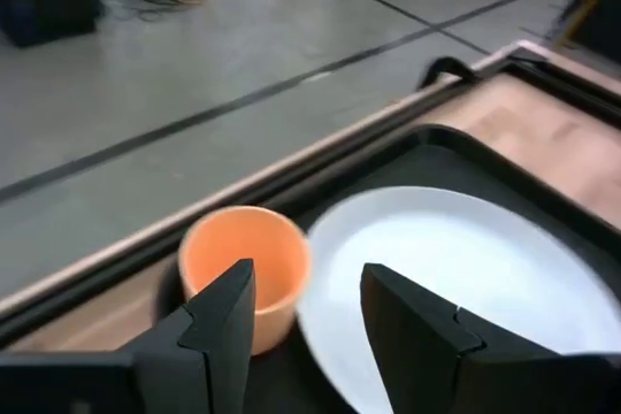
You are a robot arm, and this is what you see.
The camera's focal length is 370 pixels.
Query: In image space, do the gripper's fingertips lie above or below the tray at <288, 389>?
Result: above
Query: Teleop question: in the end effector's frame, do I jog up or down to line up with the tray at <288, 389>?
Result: down
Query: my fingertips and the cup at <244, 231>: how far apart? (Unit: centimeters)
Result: 17.2 cm
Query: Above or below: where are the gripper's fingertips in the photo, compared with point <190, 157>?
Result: below
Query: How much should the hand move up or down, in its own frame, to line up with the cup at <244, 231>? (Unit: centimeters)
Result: down by 5.5 cm
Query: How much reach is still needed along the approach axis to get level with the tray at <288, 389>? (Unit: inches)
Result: 4.8 in
